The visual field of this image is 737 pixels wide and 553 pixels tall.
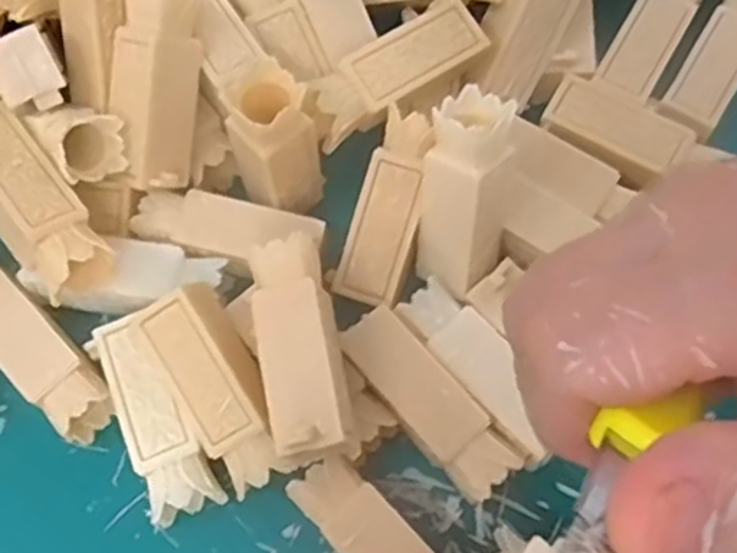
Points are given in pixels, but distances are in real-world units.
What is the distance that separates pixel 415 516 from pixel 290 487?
0.135 feet

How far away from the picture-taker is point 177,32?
9.76 inches

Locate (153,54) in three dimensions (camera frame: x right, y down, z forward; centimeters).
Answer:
(-6.5, -6.7, 24.4)

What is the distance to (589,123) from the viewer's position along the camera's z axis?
0.27m

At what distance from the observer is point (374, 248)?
251 millimetres

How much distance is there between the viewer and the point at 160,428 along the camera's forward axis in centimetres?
23.8

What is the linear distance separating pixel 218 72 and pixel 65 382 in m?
0.11

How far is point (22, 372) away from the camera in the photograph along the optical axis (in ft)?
0.80

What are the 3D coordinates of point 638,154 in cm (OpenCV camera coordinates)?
(8.9, -4.0, 26.8)

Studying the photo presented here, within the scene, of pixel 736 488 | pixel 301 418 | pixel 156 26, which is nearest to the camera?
pixel 736 488

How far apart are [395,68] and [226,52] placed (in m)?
0.05

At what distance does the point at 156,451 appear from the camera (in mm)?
236

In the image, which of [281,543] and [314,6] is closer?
[281,543]

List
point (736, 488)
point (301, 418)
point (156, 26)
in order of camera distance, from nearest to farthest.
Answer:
point (736, 488)
point (301, 418)
point (156, 26)

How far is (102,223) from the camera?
0.26 meters

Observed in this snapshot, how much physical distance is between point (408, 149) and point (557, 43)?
7.0cm

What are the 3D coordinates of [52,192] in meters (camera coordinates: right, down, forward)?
(-0.093, -0.025, 0.239)

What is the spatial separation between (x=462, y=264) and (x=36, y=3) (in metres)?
0.16

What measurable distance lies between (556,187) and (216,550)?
0.506ft

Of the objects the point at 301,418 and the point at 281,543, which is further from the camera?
the point at 281,543

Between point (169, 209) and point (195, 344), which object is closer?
point (195, 344)

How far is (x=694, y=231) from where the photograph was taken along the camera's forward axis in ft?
0.49

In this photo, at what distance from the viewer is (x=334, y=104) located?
0.813 ft
